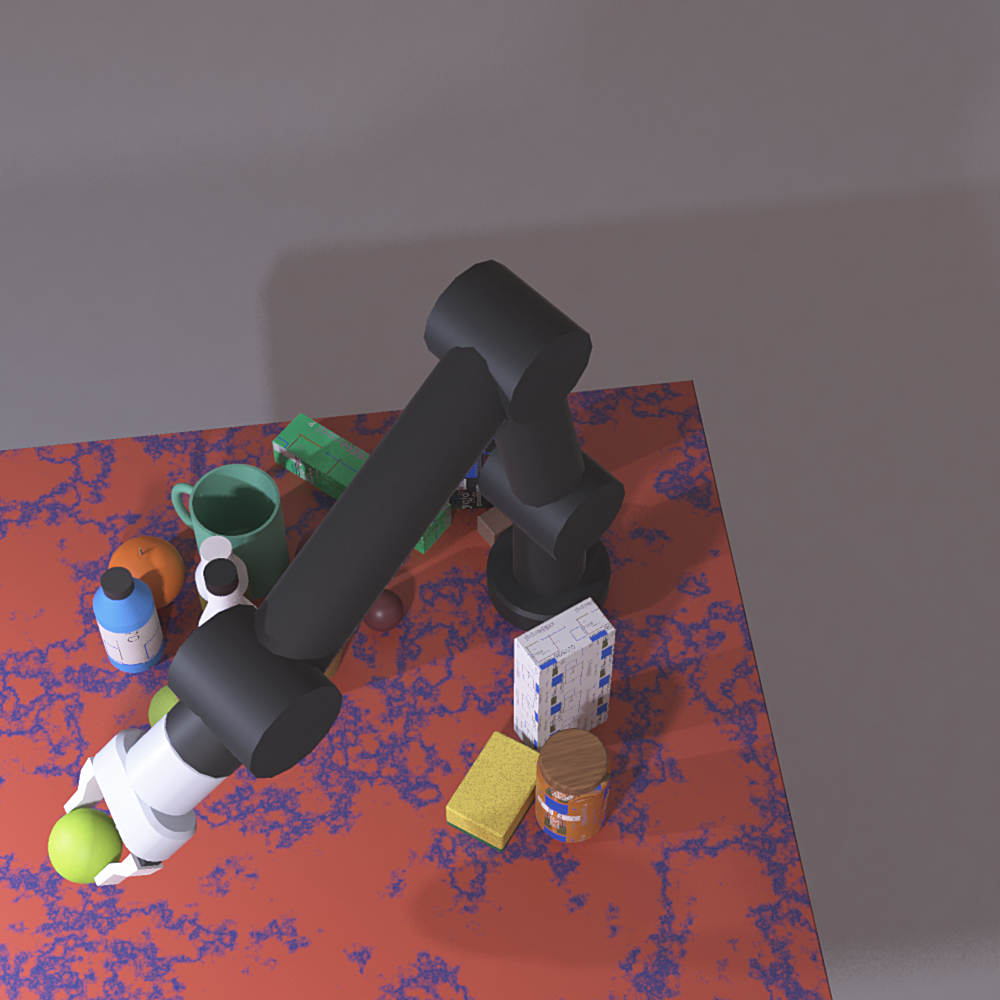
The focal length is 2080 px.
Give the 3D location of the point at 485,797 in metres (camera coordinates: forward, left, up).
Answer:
(1.928, 0.013, -0.276)

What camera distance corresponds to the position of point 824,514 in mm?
2978

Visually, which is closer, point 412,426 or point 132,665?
point 412,426

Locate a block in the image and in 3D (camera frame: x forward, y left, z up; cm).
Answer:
(492,524), at (210.6, 0.8, -2.5)

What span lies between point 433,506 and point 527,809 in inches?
16.31

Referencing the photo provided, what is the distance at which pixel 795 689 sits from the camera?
110.92 inches

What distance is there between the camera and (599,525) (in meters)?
1.962

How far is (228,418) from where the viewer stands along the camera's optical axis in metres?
3.075

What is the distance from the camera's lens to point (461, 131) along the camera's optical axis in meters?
3.403

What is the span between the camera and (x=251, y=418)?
3075mm

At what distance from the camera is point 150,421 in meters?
3.072

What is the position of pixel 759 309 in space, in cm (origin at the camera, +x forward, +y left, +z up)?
(319.1, -39.8, 29.2)

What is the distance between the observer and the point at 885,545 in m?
2.948

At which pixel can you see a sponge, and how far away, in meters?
(495,792), 1.931 meters

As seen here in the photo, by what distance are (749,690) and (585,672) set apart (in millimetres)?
211

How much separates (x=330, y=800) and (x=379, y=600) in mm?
204

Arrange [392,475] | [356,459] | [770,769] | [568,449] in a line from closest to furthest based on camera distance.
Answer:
1. [392,475]
2. [568,449]
3. [770,769]
4. [356,459]

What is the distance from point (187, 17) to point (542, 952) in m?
2.156

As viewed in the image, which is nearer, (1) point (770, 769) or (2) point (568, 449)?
(2) point (568, 449)
